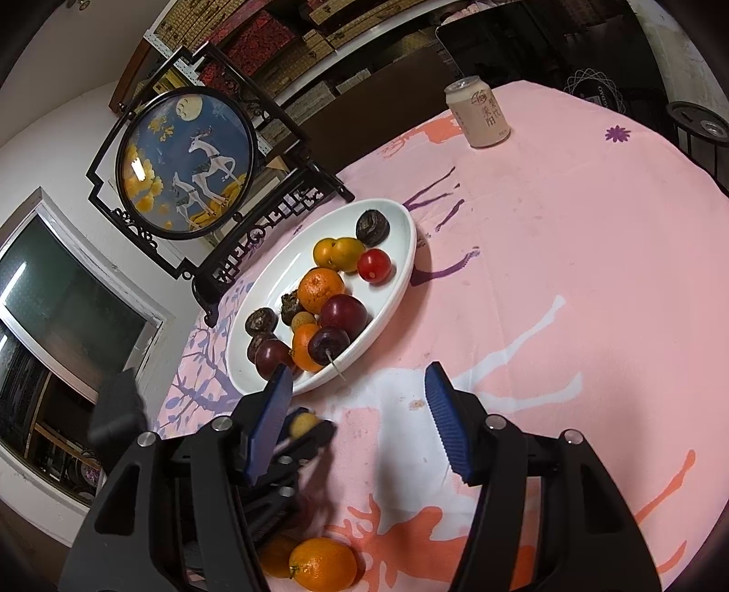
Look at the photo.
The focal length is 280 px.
Length of the straight line joining the drink can near (x=483, y=112) and the point at (x=535, y=485)?
[A] 37cm [B] 67cm [C] 121cm [D] 20cm
-> [A] 37cm
Length of the straight line joining the black stand near (x=187, y=160) and the point at (x=343, y=126)?
[A] 78cm [B] 36cm [C] 16cm [D] 7cm
-> [A] 78cm
Length of the straight line joining the point at (x=415, y=509) and the point at (x=156, y=313)?
[A] 299cm [B] 585cm [C] 153cm [D] 1144cm
-> [C] 153cm
Length of the straight line joining the point at (x=418, y=270) and the point at (x=423, y=294)?
[A] 2cm [B] 3cm
-> [B] 3cm
Range to the black stand near (x=187, y=160)?
[A] 20cm [B] 41cm [C] 28cm
-> [B] 41cm
Tell me which of the drink can near (x=483, y=112) and the point at (x=423, y=294) sits nearer to the lens.
[A] the point at (x=423, y=294) [B] the drink can near (x=483, y=112)
-> [A] the point at (x=423, y=294)
please estimate depth for the point at (x=440, y=137)
[A] 14cm [B] 24cm [C] 41cm
-> [C] 41cm
